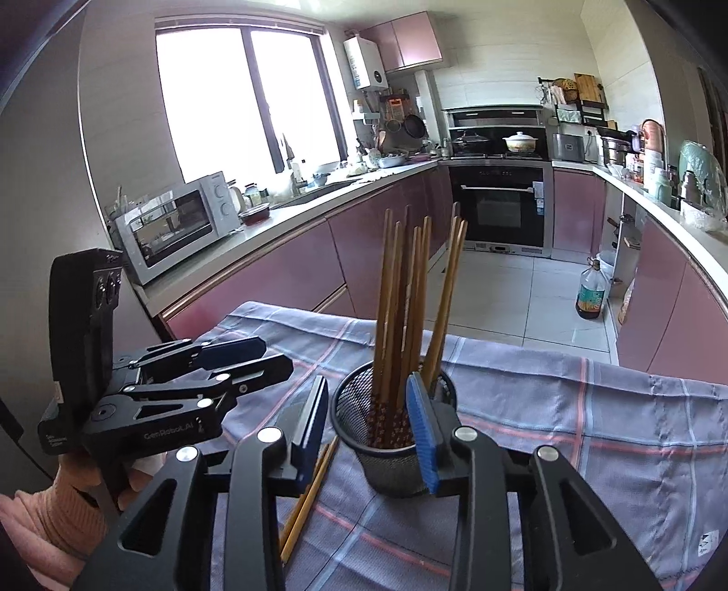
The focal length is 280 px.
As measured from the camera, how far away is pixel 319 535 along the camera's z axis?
0.185 metres

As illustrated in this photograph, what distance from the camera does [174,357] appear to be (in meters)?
0.172

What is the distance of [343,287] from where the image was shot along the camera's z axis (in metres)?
1.214

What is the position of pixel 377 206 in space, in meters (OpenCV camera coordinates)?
(0.059, -0.552, 1.344)

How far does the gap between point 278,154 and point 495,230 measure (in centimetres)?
170.4

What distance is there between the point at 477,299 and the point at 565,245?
0.947m

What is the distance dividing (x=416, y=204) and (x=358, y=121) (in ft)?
3.086

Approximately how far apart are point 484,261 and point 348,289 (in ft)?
4.319

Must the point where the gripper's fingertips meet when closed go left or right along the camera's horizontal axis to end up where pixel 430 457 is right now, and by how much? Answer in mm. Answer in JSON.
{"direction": "right", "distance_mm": 18}

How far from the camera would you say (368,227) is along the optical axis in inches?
51.49

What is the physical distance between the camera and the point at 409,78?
1.911 metres

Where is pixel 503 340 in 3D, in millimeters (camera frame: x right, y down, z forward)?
(709, 129, 1314)

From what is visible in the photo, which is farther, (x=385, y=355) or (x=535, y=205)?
(x=535, y=205)

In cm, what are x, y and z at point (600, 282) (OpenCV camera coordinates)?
(127.6, -17.8, 111.4)

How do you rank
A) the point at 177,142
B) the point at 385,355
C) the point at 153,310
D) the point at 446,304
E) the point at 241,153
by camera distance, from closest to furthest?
1. the point at 446,304
2. the point at 385,355
3. the point at 153,310
4. the point at 177,142
5. the point at 241,153

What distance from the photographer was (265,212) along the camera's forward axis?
3.379ft

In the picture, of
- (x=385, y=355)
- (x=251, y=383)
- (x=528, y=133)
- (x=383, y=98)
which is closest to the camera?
(x=251, y=383)

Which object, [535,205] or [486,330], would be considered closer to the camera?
[486,330]

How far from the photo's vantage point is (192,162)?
107.1 cm

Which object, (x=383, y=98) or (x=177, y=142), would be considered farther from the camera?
(x=383, y=98)

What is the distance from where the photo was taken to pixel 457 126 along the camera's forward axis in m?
2.005

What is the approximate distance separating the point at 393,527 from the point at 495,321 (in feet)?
4.771

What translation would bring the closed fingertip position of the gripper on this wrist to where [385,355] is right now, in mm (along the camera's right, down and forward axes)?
(14, -6, 85)

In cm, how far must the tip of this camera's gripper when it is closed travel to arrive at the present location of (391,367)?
8.7

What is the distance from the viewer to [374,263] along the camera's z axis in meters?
1.398

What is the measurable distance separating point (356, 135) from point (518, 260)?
63.48 inches

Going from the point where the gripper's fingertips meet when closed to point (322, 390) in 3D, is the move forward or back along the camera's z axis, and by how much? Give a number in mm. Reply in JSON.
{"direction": "back", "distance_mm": 20}
